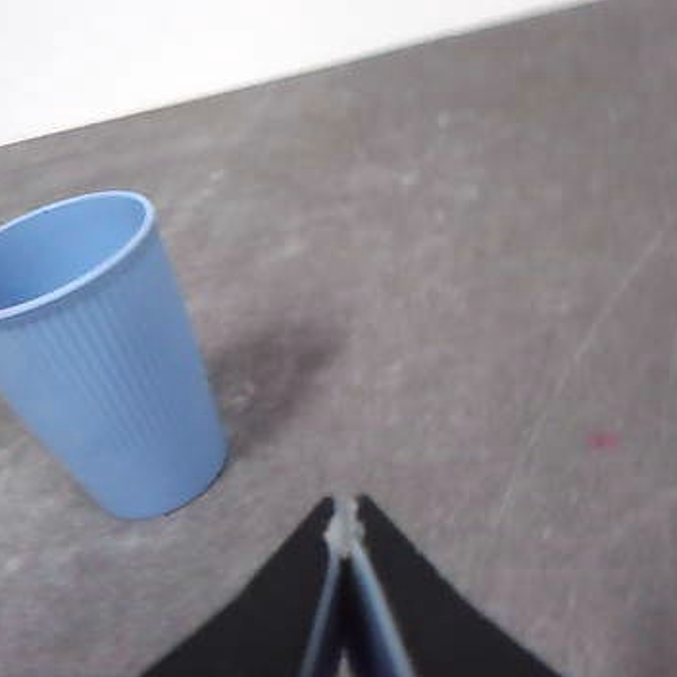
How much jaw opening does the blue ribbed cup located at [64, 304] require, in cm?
It measures about 6.7 cm.
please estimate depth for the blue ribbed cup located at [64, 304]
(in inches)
It's roughly 10.6 in from the lens.
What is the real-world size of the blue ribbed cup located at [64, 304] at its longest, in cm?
Best guess, 12.0 cm.
